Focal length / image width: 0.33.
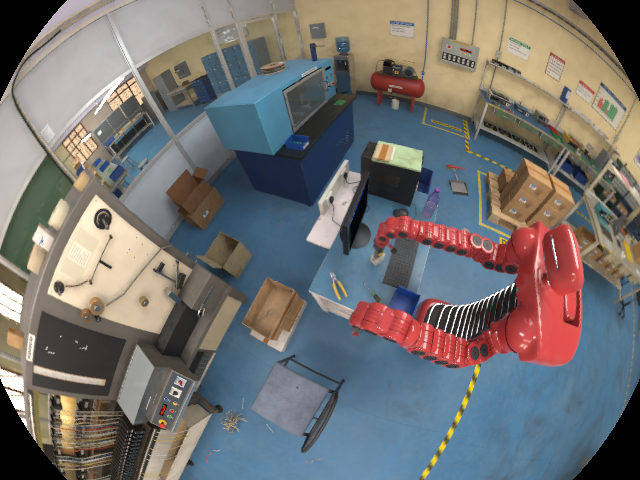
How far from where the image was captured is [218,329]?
5.109 ft

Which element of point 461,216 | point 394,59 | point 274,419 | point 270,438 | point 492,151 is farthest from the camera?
point 394,59

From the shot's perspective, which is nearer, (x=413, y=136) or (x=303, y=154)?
(x=303, y=154)

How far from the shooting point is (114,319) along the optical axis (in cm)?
65.9

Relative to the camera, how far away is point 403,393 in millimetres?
1320

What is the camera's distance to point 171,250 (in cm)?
97.3

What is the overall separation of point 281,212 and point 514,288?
2.26m

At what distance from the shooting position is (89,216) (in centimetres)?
48.0

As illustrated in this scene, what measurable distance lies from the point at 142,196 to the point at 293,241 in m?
2.00

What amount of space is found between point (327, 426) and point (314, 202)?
222.1cm

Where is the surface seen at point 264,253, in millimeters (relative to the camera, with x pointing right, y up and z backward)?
(-581, -141, -2146)

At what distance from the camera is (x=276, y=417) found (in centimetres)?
90.2

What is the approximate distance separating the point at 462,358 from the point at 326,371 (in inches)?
51.99

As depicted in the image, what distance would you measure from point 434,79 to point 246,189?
3913mm

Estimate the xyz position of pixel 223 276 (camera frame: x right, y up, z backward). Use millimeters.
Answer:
(-1037, -392, -2075)

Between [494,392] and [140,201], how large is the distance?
4348 millimetres

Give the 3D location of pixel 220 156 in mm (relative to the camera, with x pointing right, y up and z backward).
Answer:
(-1551, 1302, -2849)

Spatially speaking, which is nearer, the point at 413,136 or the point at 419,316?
the point at 419,316

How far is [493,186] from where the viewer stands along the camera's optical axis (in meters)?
2.04

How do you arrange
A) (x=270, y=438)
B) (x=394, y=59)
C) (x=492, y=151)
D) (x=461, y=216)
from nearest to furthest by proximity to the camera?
(x=270, y=438) < (x=461, y=216) < (x=492, y=151) < (x=394, y=59)

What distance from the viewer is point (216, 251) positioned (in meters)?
2.02

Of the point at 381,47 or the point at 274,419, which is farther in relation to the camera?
the point at 381,47

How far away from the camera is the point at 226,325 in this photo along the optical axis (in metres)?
1.65
